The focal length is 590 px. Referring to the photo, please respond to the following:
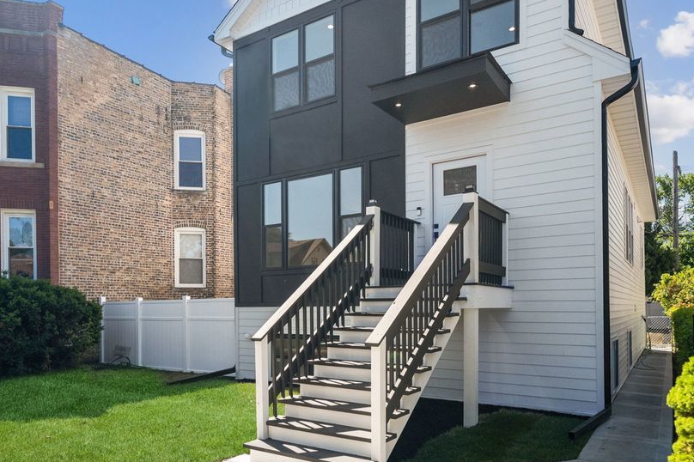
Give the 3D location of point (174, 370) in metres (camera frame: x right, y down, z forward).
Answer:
(-3.52, 2.82, 12.09)

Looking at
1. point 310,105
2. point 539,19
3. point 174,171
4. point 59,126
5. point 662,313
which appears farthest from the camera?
point 662,313

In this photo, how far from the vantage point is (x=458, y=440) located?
21.0ft

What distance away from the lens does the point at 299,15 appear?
10.0 m

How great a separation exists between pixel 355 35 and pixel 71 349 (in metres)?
8.38

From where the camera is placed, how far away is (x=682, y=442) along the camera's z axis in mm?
3801

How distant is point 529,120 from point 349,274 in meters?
3.02

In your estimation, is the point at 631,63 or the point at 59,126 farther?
the point at 59,126

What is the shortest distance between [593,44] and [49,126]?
1220 cm

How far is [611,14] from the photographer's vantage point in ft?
33.8

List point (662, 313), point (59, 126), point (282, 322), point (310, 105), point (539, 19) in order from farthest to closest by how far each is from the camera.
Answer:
point (662, 313) → point (59, 126) → point (310, 105) → point (539, 19) → point (282, 322)

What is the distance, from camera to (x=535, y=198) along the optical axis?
24.4 feet

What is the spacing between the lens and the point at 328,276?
663 centimetres

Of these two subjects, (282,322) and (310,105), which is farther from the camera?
(310,105)

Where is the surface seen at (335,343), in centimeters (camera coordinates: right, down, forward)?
(-13, 124, 666)

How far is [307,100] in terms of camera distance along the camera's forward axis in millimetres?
9896

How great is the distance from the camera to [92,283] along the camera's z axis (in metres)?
14.4

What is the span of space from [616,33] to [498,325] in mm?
6827

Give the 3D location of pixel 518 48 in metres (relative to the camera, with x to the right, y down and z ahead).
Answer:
(2.23, -2.38, 7.53)

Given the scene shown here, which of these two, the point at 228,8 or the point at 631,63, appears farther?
the point at 228,8

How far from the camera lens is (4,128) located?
13.6m

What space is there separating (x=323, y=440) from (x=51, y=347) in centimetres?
820

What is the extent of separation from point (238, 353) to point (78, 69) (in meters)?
8.74
